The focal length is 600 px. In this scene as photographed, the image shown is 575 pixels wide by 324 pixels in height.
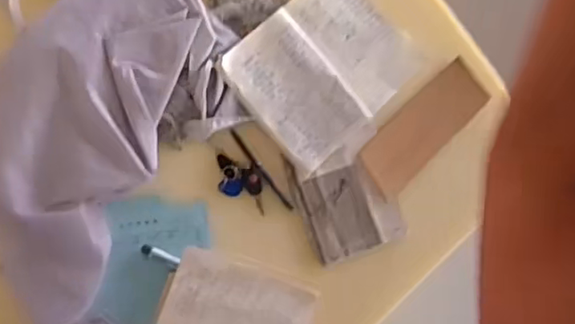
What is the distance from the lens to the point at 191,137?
79.9 cm

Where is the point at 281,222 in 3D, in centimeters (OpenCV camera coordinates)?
(-1.0, 8.5, 82.9)

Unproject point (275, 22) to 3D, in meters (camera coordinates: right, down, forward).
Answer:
(-0.018, -0.186, 0.848)

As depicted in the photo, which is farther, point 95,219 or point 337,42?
point 337,42

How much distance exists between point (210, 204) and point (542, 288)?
0.578m

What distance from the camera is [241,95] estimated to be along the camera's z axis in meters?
0.823

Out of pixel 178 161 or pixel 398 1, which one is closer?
pixel 178 161

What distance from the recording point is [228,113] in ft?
2.684

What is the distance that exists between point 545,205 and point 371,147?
0.612 metres

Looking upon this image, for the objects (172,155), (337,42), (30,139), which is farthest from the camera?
(337,42)

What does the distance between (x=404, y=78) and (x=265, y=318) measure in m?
0.395

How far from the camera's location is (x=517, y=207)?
28.3 cm

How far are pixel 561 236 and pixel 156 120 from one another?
592 mm

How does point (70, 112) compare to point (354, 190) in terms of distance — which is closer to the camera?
point (70, 112)

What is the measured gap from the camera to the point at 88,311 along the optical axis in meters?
0.724

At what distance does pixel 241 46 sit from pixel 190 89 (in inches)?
3.66

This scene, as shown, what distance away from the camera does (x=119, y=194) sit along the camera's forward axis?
748mm

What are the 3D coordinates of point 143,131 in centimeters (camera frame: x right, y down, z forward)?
(-18.3, -3.8, 76.3)

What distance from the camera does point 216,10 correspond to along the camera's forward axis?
841mm

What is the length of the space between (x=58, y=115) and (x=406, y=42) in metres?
0.492

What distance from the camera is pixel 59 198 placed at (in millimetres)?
710

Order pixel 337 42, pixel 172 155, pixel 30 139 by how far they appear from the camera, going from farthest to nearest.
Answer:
pixel 337 42
pixel 172 155
pixel 30 139

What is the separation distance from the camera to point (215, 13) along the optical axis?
0.839 metres
